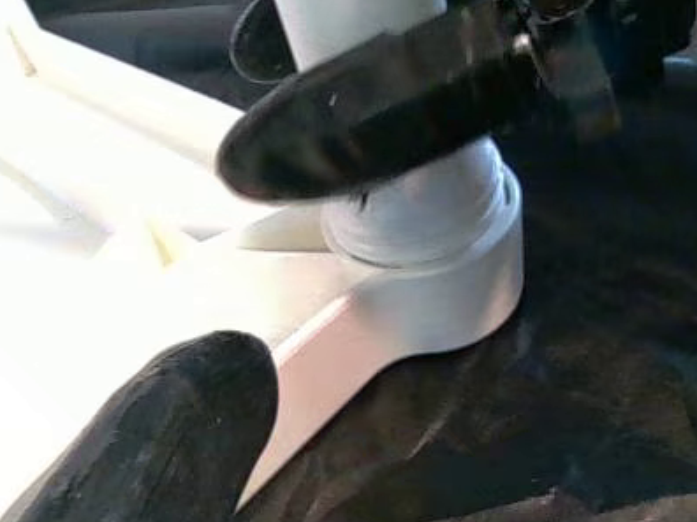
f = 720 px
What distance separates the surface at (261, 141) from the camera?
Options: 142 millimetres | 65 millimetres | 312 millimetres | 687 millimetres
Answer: 142 millimetres
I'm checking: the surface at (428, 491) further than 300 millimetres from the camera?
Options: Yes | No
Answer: No
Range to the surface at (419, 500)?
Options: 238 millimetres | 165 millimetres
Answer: 165 millimetres
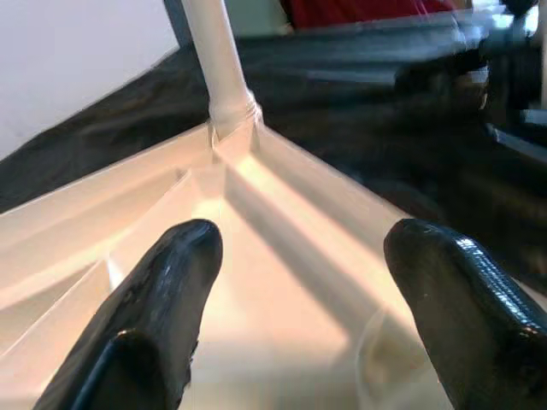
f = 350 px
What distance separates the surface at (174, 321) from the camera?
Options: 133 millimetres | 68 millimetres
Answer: 68 millimetres
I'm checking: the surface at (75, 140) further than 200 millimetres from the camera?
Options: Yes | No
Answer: Yes
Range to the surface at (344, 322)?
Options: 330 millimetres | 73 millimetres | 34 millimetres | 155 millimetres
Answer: 155 millimetres
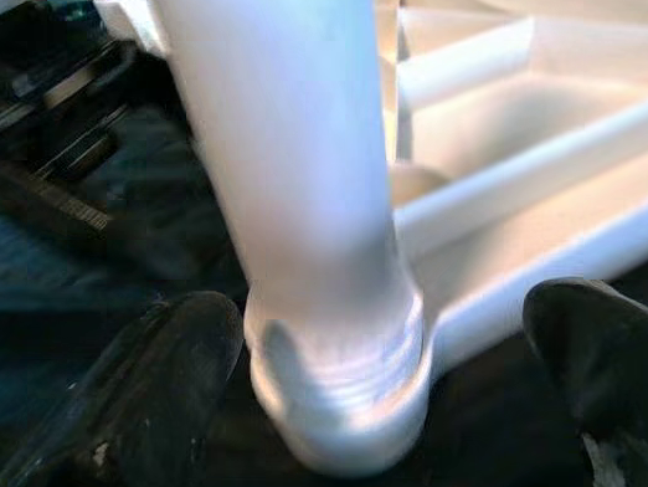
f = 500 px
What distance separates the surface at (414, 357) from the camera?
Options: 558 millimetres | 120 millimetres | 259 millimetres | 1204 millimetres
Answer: 120 millimetres
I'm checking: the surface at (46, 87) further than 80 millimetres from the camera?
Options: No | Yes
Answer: Yes
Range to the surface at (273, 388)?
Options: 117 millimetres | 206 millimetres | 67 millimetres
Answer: 117 millimetres
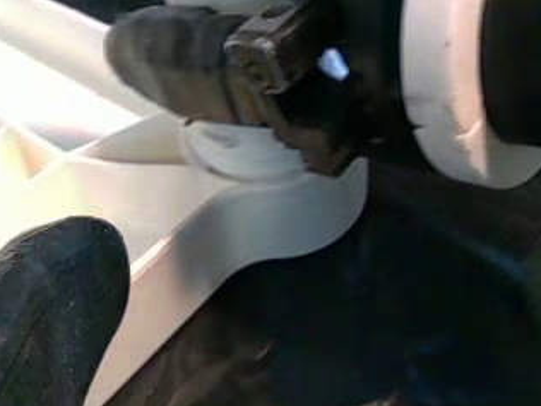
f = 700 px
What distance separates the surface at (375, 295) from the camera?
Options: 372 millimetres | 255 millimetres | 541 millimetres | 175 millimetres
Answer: 175 millimetres
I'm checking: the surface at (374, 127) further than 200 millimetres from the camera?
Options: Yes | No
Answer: No
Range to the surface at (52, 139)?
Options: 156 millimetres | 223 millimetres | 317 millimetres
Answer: 223 millimetres
